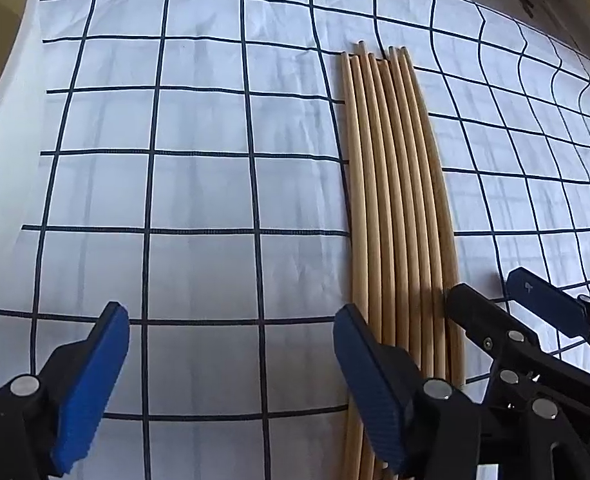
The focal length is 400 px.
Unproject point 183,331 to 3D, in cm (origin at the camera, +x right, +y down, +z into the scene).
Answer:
(-4.3, 3.7, 14.8)

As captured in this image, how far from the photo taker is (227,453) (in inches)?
5.40

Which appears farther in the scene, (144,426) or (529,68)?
(529,68)

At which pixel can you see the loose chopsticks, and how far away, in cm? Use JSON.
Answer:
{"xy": [399, 216], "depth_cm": 18.9}

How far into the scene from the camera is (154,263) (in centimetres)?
15.4

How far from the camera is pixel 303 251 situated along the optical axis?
0.568 ft

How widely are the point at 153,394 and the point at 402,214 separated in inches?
5.46

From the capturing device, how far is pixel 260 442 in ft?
0.466

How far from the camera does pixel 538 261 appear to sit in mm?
216

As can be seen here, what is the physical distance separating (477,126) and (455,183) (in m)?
0.057

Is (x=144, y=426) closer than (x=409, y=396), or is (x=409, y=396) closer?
(x=409, y=396)

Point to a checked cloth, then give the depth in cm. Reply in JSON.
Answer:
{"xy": [206, 189], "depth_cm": 17.0}

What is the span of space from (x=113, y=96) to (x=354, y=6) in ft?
0.559

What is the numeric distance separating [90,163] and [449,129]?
0.672 feet

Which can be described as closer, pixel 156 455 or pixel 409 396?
pixel 409 396

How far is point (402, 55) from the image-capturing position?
233 millimetres

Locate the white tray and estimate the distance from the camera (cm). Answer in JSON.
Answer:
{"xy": [0, 177], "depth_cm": 9.1}

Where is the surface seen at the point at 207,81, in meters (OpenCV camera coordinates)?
(-0.044, -0.082, 0.189)

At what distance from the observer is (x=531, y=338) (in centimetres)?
13.3

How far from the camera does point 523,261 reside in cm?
21.2
